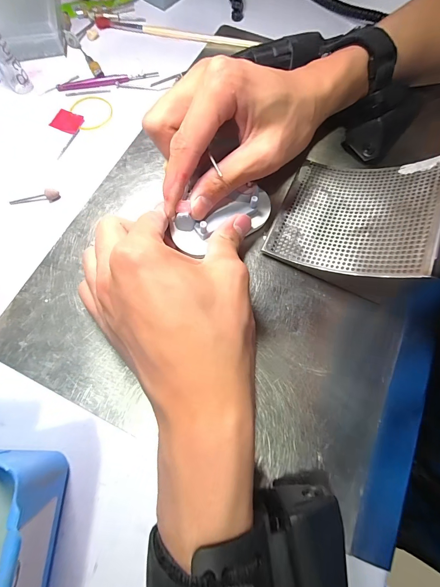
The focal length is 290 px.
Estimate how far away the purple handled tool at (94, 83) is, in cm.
28.8
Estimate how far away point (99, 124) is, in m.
0.278
